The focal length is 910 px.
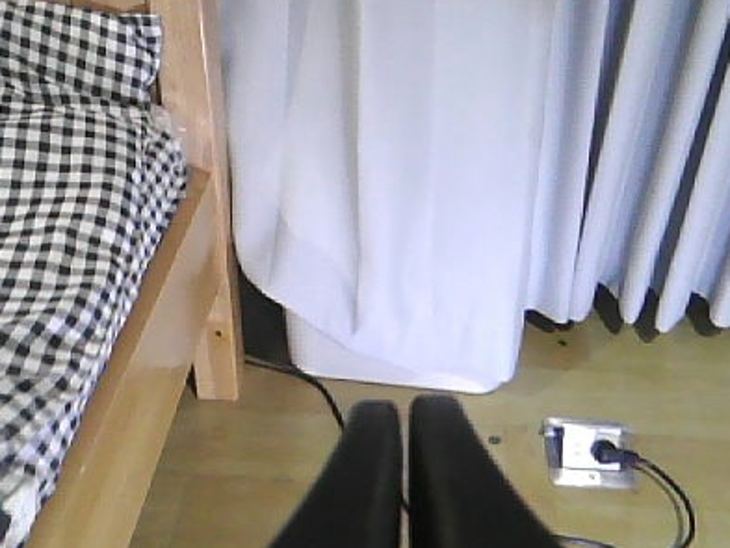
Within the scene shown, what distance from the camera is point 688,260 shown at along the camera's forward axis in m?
1.423

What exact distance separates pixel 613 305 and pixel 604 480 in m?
0.400

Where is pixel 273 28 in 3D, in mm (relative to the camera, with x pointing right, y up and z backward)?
(-114, 308, -1149)

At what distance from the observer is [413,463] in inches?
4.02

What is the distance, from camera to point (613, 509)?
1269 mm

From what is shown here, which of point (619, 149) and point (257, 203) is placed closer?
point (257, 203)

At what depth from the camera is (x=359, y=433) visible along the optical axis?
10.7 centimetres

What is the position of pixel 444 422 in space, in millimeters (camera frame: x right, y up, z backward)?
(10, -18, -110)

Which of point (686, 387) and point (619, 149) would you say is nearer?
point (619, 149)

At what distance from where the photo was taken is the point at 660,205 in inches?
54.16

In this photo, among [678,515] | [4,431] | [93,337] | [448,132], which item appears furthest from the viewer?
[678,515]

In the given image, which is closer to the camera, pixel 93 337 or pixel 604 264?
pixel 93 337

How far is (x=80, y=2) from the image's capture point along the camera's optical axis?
41.56 inches

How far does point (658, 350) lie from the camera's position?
1.532m

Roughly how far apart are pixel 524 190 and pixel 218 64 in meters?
0.429

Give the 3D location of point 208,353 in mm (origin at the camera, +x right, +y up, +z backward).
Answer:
(-224, -115, -1346)

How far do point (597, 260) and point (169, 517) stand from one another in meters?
0.739

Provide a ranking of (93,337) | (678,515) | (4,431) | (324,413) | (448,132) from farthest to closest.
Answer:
(324,413) > (678,515) > (448,132) > (93,337) > (4,431)

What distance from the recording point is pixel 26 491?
0.631 metres

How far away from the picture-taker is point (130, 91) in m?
1.046

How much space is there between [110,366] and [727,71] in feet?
2.906

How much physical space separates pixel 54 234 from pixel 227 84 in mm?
404

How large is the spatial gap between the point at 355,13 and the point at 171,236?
0.335m
